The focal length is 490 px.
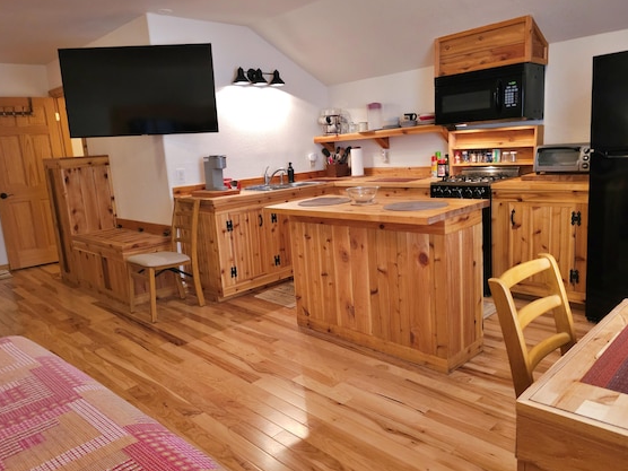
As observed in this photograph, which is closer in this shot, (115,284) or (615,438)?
(615,438)

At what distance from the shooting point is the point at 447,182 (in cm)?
408

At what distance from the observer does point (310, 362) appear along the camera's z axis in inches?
117

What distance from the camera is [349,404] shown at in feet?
8.07

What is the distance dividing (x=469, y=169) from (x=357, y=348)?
2.27 meters

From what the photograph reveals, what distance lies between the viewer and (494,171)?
4313 millimetres

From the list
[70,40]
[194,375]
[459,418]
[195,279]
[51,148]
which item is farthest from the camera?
[51,148]

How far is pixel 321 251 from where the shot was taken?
10.7 feet

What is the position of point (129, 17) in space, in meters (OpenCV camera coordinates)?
(-1.62, -1.91, 4.28)

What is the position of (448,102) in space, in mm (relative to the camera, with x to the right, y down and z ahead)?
(1165, -1149, 4219)

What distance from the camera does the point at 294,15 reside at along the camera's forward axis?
15.1 feet

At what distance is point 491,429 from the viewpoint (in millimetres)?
2168

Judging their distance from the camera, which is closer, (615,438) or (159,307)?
(615,438)

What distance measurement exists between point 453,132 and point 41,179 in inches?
195

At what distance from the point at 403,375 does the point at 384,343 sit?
0.97 ft

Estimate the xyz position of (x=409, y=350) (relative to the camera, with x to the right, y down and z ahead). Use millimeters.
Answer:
(562, 678, 2852)

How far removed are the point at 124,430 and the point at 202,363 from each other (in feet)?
6.37

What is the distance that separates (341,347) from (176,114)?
2471mm

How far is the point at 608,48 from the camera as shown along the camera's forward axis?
3.71 metres

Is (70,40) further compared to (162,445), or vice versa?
(70,40)

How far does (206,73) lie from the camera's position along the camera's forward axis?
4.20m

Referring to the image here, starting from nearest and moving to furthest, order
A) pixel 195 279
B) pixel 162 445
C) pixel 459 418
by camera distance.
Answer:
pixel 162 445, pixel 459 418, pixel 195 279

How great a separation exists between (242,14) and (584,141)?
123 inches
